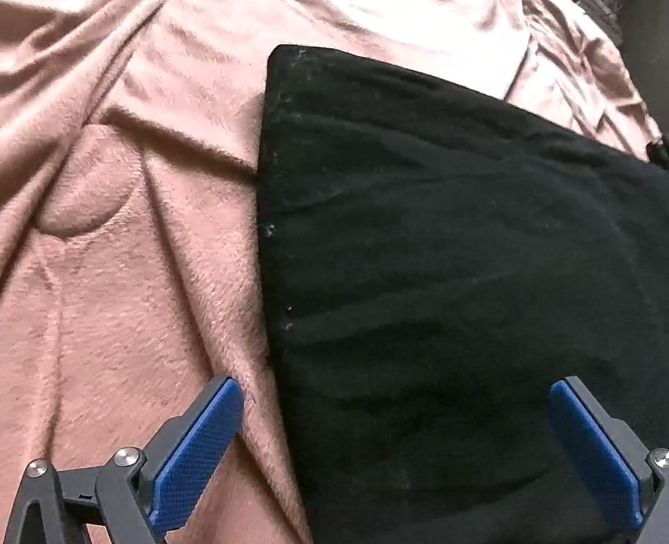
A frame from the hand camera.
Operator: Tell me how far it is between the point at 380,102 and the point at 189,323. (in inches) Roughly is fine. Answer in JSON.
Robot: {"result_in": 5}
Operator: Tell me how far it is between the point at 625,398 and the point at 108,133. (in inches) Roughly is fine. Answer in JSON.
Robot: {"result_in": 11}
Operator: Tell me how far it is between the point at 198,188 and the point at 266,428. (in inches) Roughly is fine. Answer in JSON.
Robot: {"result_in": 4}
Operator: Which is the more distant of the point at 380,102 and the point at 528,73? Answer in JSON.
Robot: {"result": "point at 528,73"}
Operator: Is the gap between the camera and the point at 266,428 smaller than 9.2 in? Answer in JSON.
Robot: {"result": true}
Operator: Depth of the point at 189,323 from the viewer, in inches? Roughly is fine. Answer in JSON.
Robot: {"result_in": 5}
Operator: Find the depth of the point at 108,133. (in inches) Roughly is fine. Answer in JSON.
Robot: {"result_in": 5}
